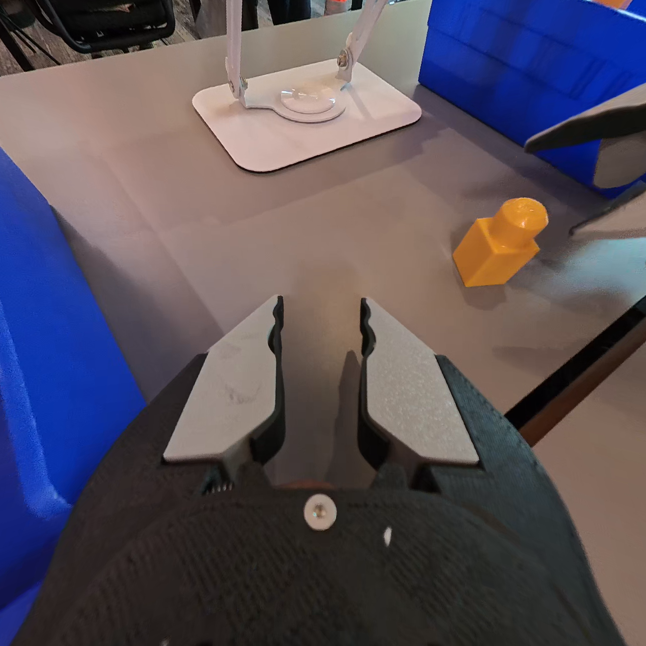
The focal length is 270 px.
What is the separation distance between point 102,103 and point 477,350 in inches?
17.72

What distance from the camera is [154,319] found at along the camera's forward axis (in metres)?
0.184

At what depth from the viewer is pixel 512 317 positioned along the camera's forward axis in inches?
7.63

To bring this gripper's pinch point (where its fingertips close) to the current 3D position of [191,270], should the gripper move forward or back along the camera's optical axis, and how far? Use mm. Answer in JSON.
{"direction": "forward", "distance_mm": 50}

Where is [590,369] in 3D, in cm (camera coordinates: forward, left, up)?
(17.9, -17.7, -3.1)

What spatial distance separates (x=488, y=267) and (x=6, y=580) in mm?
301

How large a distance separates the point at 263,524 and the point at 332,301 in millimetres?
157

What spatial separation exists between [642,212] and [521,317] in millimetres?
89

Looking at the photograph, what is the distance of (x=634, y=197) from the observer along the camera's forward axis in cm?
11.8

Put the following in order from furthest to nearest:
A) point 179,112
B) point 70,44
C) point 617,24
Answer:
1. point 70,44
2. point 179,112
3. point 617,24

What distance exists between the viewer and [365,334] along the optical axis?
10.6 centimetres

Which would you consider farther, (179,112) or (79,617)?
(179,112)

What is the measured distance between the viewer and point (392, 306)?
0.641 feet

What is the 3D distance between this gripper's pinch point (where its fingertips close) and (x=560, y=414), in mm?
161

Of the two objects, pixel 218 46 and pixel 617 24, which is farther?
pixel 218 46

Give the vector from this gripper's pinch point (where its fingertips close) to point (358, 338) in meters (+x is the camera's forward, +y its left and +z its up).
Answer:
(0.030, -0.025, -0.025)

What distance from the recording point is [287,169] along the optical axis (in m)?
0.261

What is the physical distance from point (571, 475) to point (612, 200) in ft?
0.868

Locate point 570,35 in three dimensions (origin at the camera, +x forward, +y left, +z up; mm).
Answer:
(218, -199, 232)

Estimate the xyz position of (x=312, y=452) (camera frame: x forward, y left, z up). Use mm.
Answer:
(150, 6, -72)

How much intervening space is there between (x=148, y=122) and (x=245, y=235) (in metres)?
0.198

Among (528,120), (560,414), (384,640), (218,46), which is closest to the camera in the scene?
(384,640)

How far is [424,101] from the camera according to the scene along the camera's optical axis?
0.327m

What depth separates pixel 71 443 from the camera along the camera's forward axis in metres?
0.066

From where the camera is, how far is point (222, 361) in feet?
0.294

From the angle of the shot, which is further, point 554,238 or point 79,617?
point 554,238

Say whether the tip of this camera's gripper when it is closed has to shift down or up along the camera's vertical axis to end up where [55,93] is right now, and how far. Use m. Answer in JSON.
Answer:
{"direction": "up", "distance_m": 0.244}
